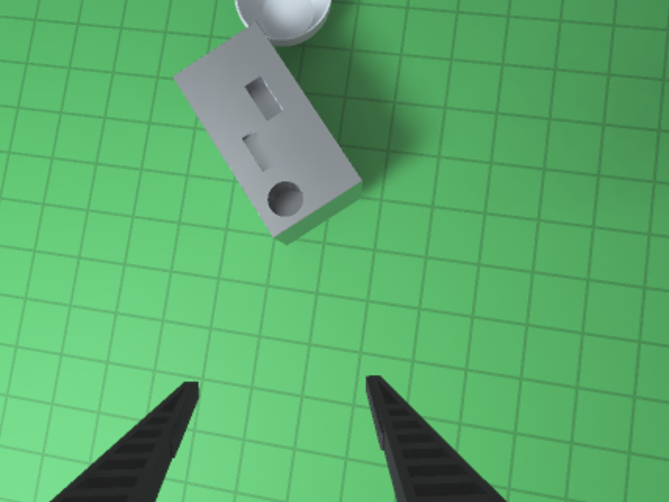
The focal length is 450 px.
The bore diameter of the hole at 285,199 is 26 mm.
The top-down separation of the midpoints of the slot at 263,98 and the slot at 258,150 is 39 mm.
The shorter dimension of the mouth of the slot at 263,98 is 15 mm.
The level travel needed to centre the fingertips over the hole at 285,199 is 98 mm.
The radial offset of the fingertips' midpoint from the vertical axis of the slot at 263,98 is 175 mm.
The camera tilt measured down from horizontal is 86°.
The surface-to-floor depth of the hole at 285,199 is 32 mm.
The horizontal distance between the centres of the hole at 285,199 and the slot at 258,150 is 40 mm.
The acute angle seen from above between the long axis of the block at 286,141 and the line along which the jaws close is 59°.
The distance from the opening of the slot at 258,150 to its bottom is 5 mm.
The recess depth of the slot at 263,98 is 12 mm.
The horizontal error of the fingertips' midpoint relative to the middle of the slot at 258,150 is 138 mm.
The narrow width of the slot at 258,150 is 11 mm.
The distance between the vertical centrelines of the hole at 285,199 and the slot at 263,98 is 76 mm.
